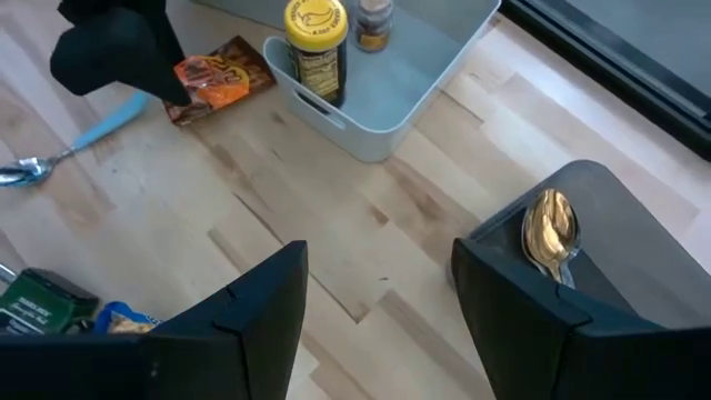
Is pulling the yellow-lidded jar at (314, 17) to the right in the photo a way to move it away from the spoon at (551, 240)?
No
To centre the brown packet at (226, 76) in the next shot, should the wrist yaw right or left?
Left
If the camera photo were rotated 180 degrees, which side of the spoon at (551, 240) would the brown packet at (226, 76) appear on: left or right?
Right
